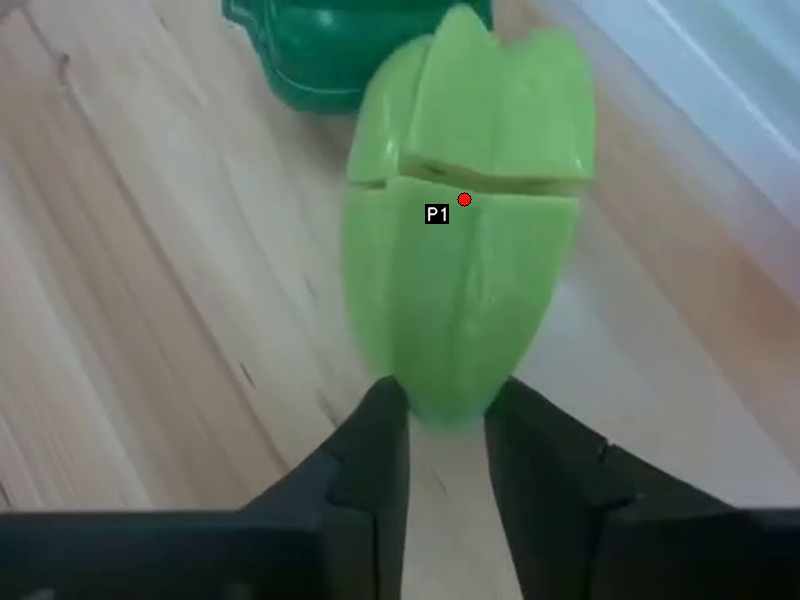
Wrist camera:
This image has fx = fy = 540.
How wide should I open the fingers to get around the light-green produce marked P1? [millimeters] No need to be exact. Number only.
41
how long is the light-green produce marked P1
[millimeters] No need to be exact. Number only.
68
